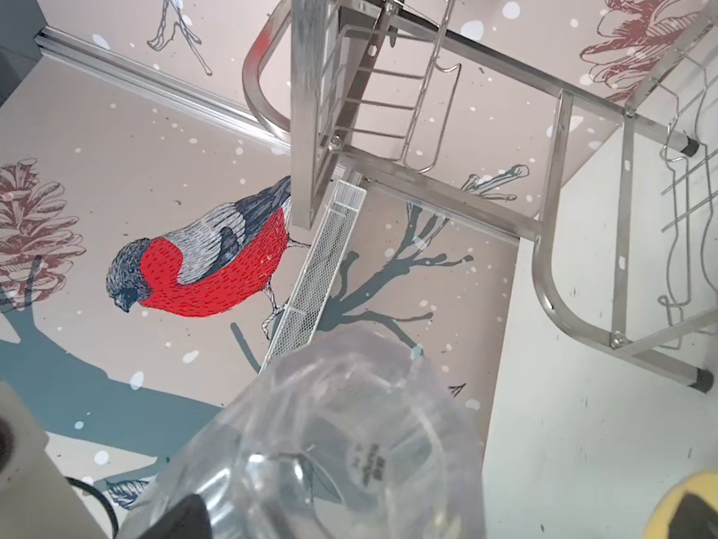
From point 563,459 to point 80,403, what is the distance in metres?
0.678

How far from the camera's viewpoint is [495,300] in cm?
88.3

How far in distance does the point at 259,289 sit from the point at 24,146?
1.455ft

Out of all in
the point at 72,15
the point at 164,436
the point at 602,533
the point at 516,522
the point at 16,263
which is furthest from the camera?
the point at 72,15

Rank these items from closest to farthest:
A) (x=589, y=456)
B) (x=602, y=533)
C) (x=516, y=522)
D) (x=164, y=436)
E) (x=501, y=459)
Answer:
(x=602, y=533) → (x=589, y=456) → (x=516, y=522) → (x=501, y=459) → (x=164, y=436)

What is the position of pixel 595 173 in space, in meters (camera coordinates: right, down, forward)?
(0.347, -0.131, 0.624)

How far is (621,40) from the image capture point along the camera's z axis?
53.6 centimetres

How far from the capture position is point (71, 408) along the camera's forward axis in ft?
2.491

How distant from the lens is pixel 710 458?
0.298m

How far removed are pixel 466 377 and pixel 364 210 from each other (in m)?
0.359

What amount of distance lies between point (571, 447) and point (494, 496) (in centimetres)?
20.0

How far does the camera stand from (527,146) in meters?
0.748

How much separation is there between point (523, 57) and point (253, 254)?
1.789 ft

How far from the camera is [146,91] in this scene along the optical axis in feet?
3.048

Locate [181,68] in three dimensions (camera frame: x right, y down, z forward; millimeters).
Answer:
(-308, -339, 892)

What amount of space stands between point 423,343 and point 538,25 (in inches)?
20.45

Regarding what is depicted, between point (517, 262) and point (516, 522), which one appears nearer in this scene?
point (516, 522)

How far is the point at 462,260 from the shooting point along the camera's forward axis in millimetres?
906

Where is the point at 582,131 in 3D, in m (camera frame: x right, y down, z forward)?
(0.354, -0.203, 0.673)

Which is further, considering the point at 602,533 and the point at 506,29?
the point at 506,29

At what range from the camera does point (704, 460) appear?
0.301m

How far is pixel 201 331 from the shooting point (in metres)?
0.814
